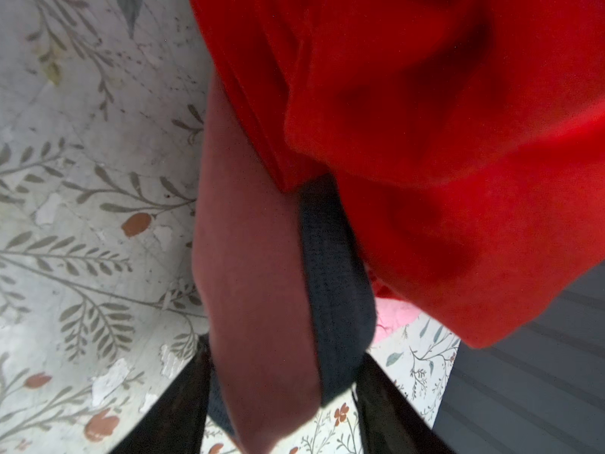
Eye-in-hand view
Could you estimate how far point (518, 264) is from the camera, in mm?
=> ~80 millimetres
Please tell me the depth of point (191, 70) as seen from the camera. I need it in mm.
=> ~97 millimetres
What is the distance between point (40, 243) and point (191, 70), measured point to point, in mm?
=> ~79 millimetres
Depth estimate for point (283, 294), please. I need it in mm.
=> ~80 millimetres
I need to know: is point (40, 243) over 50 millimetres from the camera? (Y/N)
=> Y
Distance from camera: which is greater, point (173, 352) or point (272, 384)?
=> point (173, 352)
